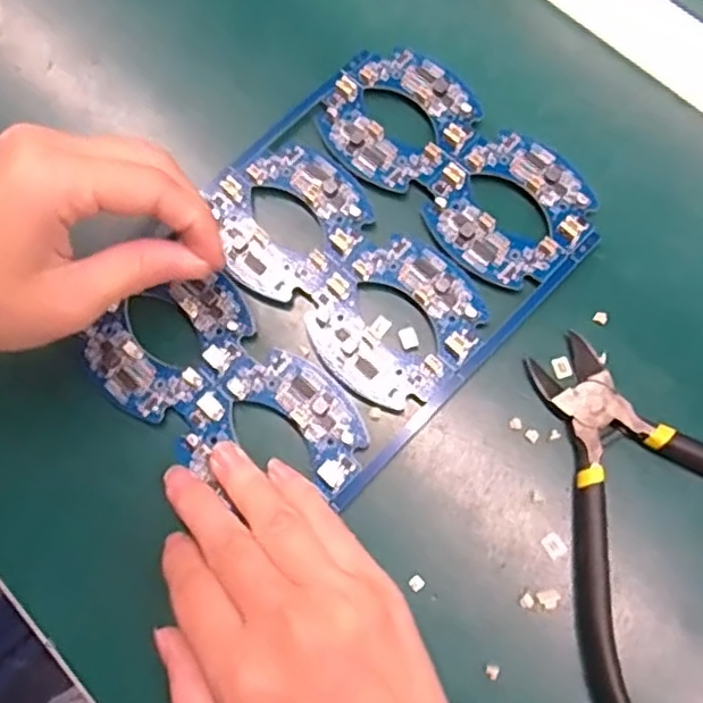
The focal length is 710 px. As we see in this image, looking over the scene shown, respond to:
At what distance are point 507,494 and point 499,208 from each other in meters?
0.119

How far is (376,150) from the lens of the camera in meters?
0.310

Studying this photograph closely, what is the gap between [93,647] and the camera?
26.5 cm

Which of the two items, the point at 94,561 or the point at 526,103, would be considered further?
the point at 526,103

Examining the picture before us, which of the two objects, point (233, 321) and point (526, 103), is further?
point (526, 103)

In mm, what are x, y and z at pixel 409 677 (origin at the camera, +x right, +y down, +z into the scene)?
(18, 101, 223)

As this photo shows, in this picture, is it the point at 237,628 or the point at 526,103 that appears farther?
the point at 526,103

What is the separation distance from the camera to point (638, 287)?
292mm

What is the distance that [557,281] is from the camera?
0.290 meters

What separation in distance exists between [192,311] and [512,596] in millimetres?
166

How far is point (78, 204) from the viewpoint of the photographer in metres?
0.219

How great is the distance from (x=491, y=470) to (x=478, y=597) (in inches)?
1.84

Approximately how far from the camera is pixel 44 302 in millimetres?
231

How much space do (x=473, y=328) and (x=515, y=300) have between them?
0.022 m

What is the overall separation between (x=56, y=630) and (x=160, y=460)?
7.2cm

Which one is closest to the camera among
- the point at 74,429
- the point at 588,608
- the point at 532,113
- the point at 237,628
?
the point at 237,628

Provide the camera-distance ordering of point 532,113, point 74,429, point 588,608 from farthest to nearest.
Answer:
point 532,113, point 74,429, point 588,608

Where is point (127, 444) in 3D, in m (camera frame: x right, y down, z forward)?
(-0.088, 0.037, 0.281)

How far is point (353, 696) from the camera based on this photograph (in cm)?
21.0

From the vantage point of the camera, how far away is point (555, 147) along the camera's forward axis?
30.9 cm

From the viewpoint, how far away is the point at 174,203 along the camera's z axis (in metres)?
0.236

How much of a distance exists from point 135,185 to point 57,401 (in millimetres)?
105

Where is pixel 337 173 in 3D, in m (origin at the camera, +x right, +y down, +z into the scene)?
(-0.006, -0.078, 0.307)
